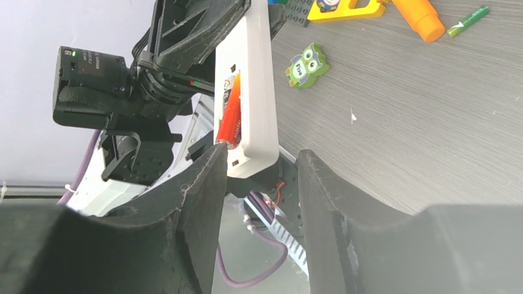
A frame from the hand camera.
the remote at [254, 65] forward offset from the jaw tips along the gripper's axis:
0.047 meters
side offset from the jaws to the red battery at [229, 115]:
0.016 meters to the left
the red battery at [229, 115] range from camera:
0.161 meters
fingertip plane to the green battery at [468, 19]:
0.224 meters
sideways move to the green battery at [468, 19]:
0.221 meters to the right
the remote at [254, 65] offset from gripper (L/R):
0.004 meters to the left
